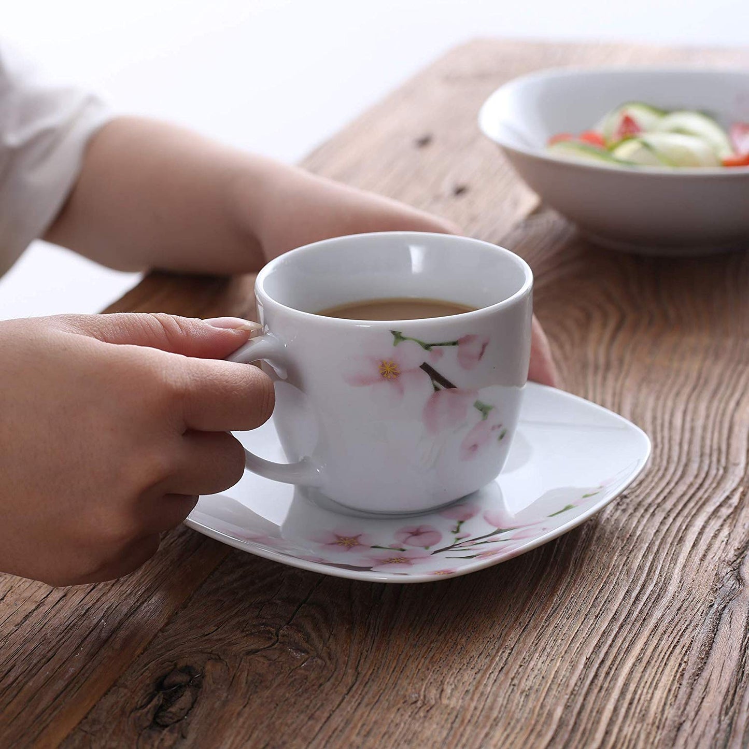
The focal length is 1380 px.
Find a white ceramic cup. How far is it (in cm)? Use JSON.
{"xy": [393, 368], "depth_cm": 38.5}
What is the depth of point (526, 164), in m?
0.59
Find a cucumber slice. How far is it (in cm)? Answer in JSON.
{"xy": [667, 151], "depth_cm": 59.1}
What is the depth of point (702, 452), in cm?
45.6
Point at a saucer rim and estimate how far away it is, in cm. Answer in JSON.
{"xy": [476, 562], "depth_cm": 37.8}
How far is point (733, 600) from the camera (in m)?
0.39
